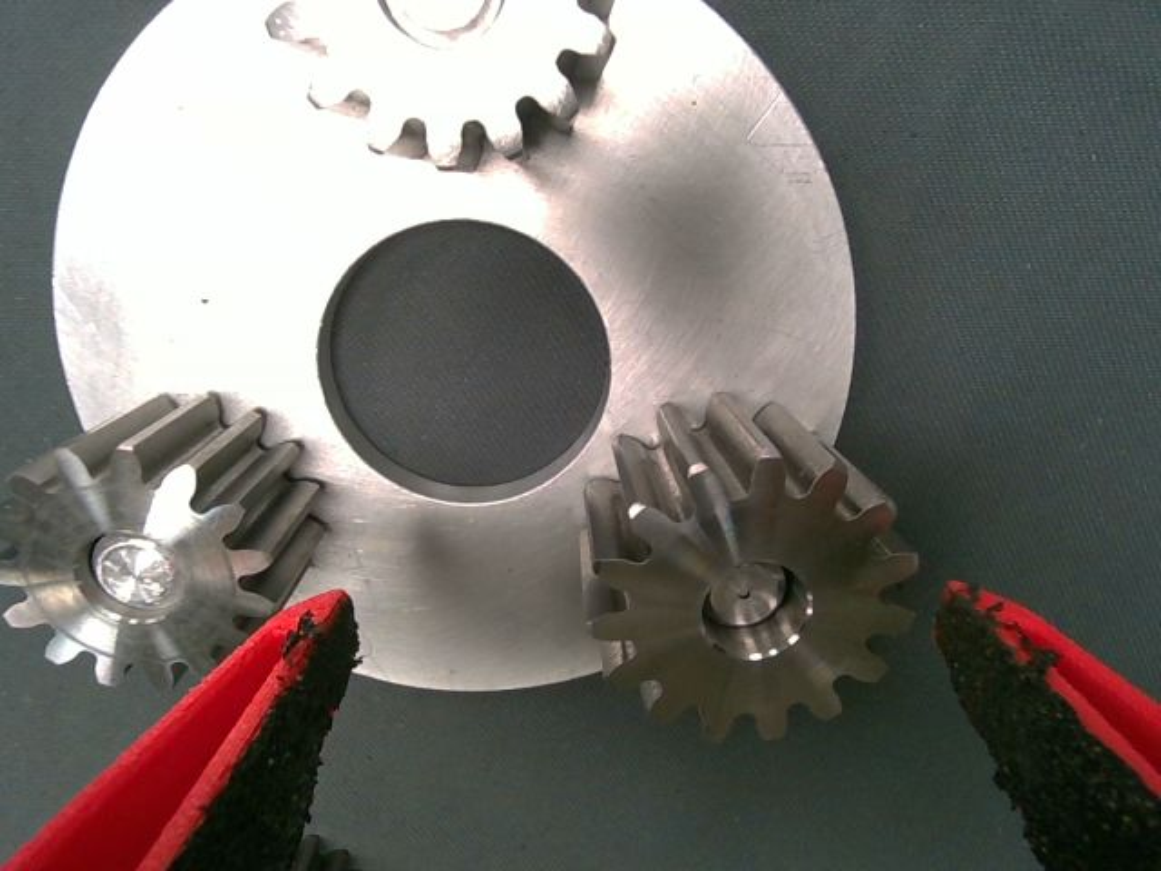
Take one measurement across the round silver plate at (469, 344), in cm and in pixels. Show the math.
True size ≈ 13.6 cm
Edge pixels: (60, 344), (851, 344)
Apparent size = 851 - 60 = 791 px
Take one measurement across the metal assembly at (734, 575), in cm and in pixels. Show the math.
True size ≈ 4.9 cm
Edge pixels: (621, 480), (859, 680)
Apparent size = sqrt((859 - 621)^2 + (680 - 480)^2) = 311 px
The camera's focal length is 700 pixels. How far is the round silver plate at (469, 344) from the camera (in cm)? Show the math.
Depth = focal length * true size / apparent size = 700 * 13.6 / 791 = 12.0 cm
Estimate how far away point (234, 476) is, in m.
0.11
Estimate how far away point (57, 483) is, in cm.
9.6
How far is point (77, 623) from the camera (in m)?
0.10
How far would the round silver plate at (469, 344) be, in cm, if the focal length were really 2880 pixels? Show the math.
Depth = focal length * true size / apparent size = 2880 * 13.6 / 791 = 49.5 cm
